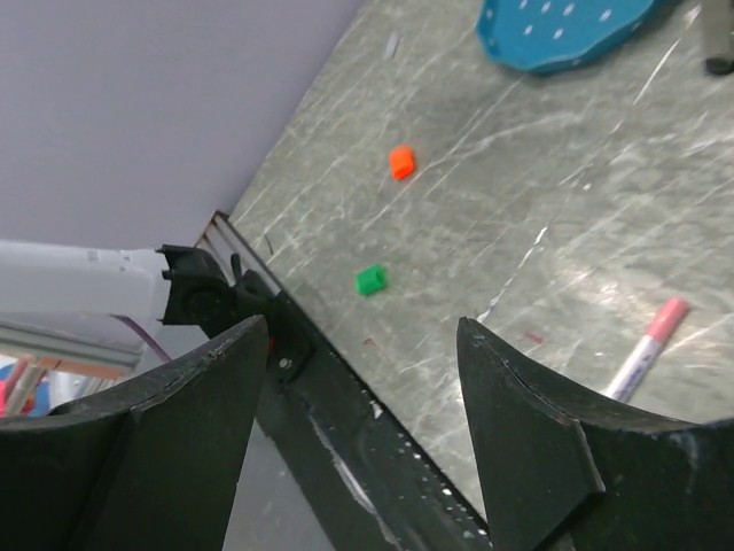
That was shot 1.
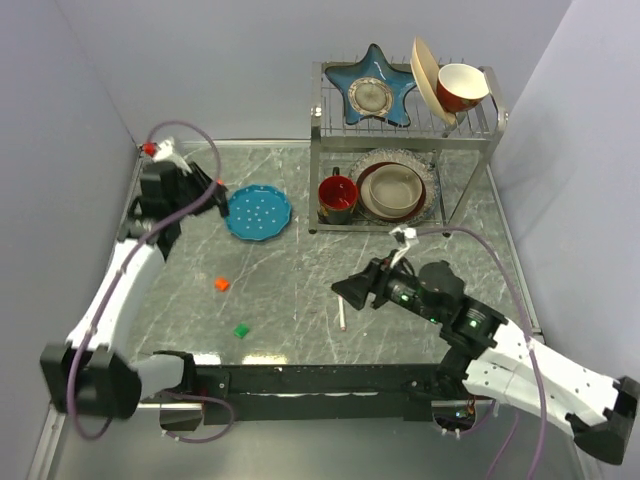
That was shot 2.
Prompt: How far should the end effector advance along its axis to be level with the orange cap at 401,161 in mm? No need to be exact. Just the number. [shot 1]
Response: 337

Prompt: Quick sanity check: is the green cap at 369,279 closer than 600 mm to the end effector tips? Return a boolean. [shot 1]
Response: True

